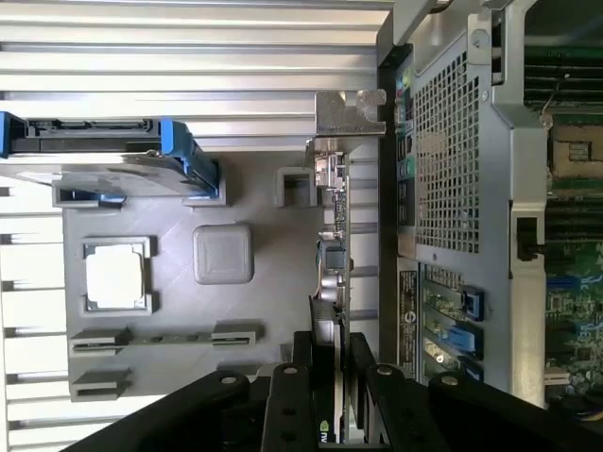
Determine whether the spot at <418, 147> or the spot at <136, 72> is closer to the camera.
The spot at <418, 147>
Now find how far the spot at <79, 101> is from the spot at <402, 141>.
About 275 mm
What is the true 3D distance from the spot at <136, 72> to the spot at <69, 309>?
About 210 mm
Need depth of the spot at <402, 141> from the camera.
About 306 mm
